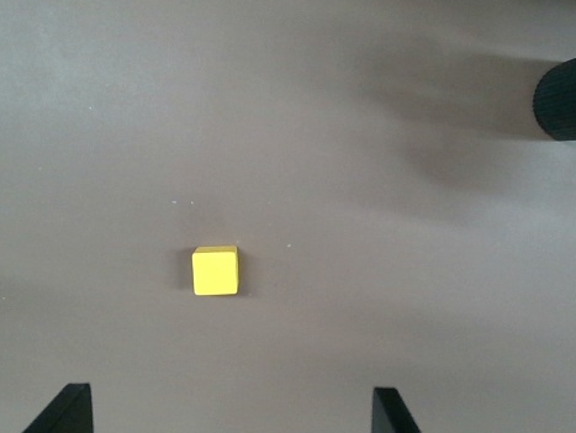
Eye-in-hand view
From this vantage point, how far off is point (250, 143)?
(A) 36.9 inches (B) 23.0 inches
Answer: B
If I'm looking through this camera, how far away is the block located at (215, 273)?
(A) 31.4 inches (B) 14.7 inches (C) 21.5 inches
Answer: C
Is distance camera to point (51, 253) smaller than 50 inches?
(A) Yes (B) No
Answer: A
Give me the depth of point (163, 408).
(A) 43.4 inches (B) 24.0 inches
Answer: B
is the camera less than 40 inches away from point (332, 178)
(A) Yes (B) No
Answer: A
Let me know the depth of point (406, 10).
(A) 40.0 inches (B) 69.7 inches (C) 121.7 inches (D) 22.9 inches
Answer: D
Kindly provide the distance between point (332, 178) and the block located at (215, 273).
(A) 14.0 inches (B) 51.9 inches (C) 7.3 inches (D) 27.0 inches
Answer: C
